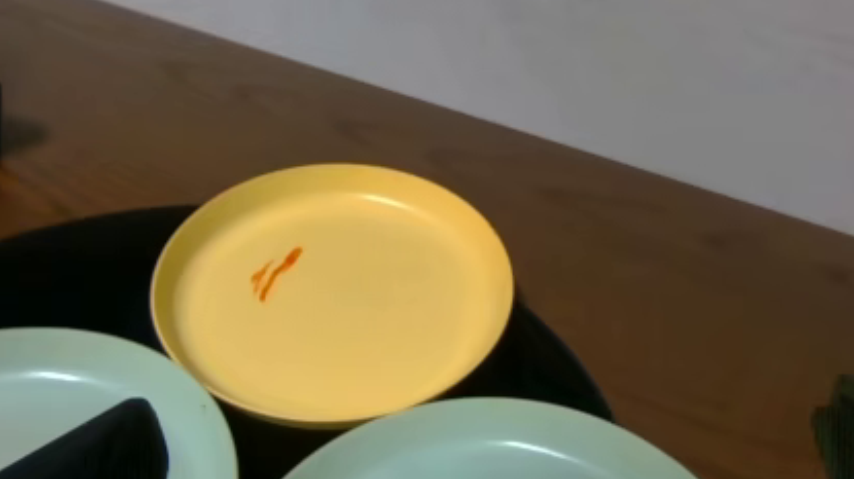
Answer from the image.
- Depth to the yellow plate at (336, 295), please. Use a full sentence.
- The depth at the yellow plate is 355 mm.
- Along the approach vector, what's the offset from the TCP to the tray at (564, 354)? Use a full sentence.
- In the gripper's forward direction, the gap from the tips to the tray measures 227 mm.
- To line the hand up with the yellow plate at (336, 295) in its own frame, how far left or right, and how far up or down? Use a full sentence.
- The in-plane displacement from the gripper axis to the yellow plate at (336, 295) amounts to 74 mm to the left and 123 mm down.
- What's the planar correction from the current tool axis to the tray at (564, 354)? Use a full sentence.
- Aligning the claw with the tray at (564, 354) in the tool frame takes 49 mm to the right and 159 mm down.
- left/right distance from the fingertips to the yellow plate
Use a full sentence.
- Compared with the fingertips, the yellow plate sits off to the side by 74 mm to the left.
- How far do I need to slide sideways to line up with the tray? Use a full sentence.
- The lateral shift required before the jaws line up with the tray is 49 mm to the right.
